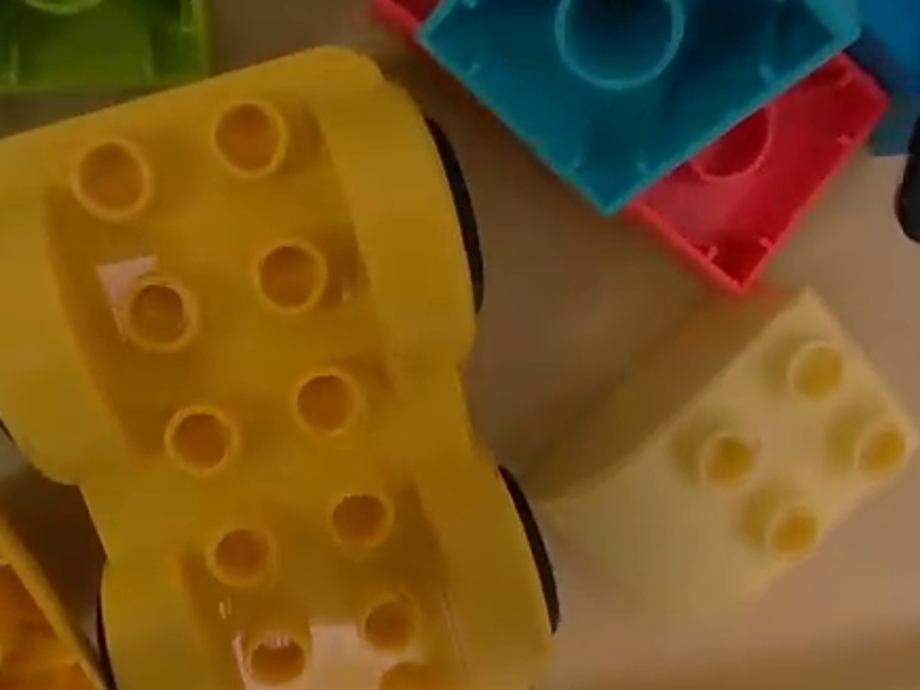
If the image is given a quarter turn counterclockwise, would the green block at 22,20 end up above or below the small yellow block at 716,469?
Below

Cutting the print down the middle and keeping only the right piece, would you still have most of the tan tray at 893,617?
Yes

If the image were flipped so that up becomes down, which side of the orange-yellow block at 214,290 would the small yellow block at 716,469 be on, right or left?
Right

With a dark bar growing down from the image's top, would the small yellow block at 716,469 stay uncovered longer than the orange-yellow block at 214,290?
Yes

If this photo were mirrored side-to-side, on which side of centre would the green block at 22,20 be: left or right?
Right

